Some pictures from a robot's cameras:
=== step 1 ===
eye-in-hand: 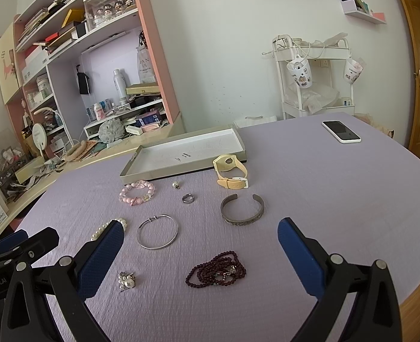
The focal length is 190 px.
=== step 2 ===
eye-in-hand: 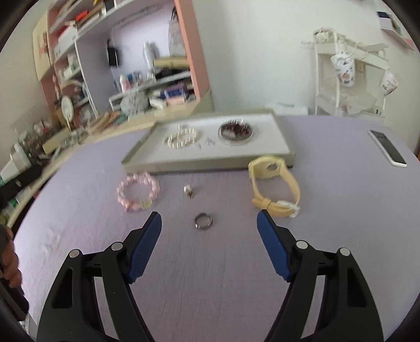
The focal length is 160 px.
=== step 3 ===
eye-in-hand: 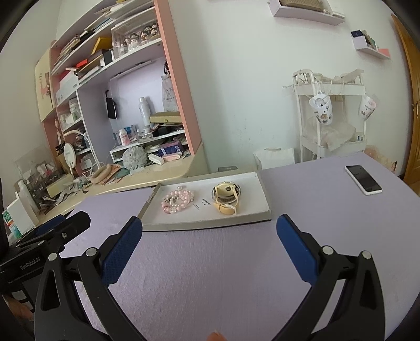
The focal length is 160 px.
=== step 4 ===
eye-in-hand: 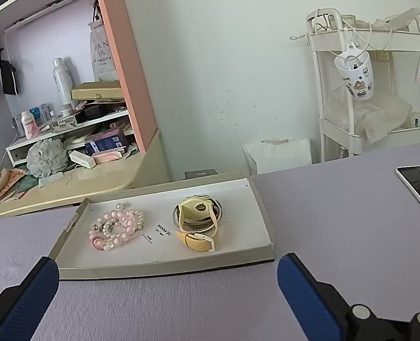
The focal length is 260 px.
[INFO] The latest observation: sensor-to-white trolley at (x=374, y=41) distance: 53.7 centimetres
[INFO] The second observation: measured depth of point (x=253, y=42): 60.4 centimetres
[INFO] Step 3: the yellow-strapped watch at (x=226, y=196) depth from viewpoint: 38.3 centimetres
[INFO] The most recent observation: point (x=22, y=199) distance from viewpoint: 58.7 centimetres
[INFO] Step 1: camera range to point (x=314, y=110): 68.0 centimetres
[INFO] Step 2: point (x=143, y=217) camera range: 20.3 centimetres
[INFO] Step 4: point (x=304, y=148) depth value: 92.3 centimetres
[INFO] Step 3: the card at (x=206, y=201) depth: 39.2 centimetres
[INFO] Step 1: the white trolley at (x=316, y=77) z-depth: 87.2 centimetres
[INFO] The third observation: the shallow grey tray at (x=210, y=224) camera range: 29.9 centimetres
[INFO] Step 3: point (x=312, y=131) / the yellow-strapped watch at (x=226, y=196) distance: 61.6 centimetres
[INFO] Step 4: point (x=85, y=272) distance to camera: 28.1 centimetres
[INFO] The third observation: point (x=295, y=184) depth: 36.8 centimetres
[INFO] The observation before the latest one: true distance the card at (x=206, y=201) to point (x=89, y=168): 95.7 centimetres
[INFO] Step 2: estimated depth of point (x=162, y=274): 13.9 centimetres
